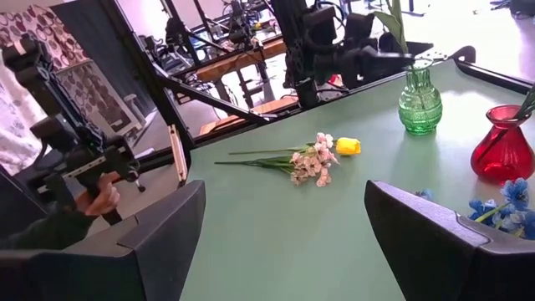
Q: Camera-wise, the red vase at <502, 161> or the yellow bud at <348, 145>, which is closer? Answer in a sentence.
A: In the depth comparison of the red vase at <502, 161> and the yellow bud at <348, 145>, the closer one is the red vase.
Q: For the log: distance between the blue flower at <513, 191> and the red vase at <502, 161>? Answer in a sentence.
A: The segment joining the blue flower at <513, 191> and the red vase at <502, 161> has a length of 13.8 cm.
Q: length the green vase at <420, 101> please
Answer in a sentence.
A: Tip to tip, the green vase at <420, 101> measures about 13.6 cm.
